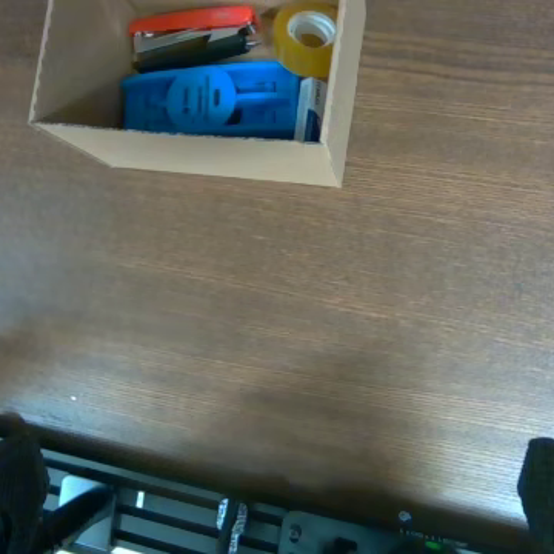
Measured at the fingertips, my distance to the box at x=85, y=51 is 0.36 meters.
